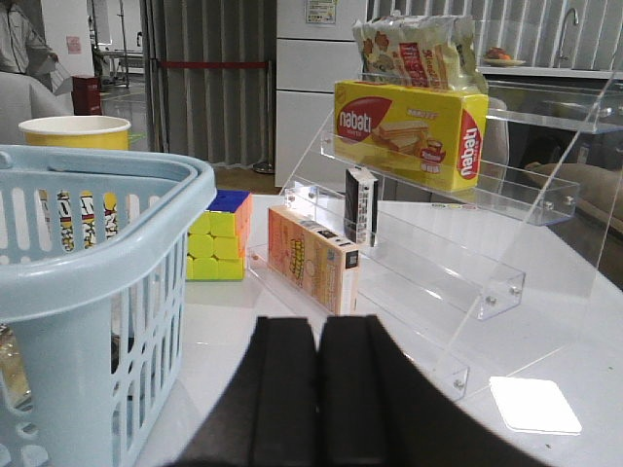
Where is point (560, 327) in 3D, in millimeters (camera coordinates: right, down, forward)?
(270, 113, 518)

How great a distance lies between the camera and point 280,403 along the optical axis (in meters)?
0.083

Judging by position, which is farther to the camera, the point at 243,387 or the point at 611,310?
the point at 611,310

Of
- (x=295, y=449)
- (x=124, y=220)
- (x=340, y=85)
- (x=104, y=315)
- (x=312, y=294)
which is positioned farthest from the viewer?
(x=340, y=85)

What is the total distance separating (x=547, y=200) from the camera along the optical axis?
38.9cm

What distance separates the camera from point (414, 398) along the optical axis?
0.082m

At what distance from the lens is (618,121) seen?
1.263 feet

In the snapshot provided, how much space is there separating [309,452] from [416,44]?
48.7 cm

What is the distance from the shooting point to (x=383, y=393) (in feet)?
0.281

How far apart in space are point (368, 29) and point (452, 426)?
53.1 centimetres

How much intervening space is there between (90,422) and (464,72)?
1.458ft

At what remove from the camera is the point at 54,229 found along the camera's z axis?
401 mm

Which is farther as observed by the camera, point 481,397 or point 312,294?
point 312,294

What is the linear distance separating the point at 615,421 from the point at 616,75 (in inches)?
10.72

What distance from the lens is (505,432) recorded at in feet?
1.209

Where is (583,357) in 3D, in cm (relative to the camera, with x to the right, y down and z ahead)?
(26.5, 13.0, 46.6)

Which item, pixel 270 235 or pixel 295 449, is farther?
pixel 270 235

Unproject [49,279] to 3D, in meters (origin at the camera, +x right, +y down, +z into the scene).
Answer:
(-0.102, 0.023, 0.191)

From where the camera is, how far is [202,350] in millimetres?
453

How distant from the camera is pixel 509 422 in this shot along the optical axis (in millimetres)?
379

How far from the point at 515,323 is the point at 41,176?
0.480m

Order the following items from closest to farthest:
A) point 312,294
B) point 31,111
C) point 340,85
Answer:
1. point 312,294
2. point 340,85
3. point 31,111

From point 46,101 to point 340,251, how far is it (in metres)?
1.508
